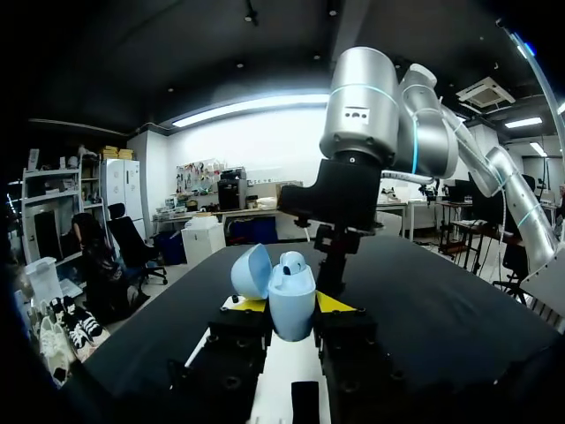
(1) Could you work out the distance between the case at 291,296 and the surface at 182,285, in meters?
Solution: It comes to 0.40 meters.
(2) Could you work out the distance between the surface at 141,220 and the surface at 372,214, in meters?
Solution: It comes to 3.73 meters.
(3) Could you work out the distance between the surface at 252,182 and the surface at 204,115, in meters?
Solution: It comes to 1.51 meters.
(4) Could you work out the distance between the surface at 299,102 and the surface at 365,154, in meters?
Solution: It comes to 3.02 meters.
(5) Compute the depth difference, the surface at 204,115 minus the surface at 182,285. Report lengths in meters.
Solution: Depth difference is 2.15 meters.
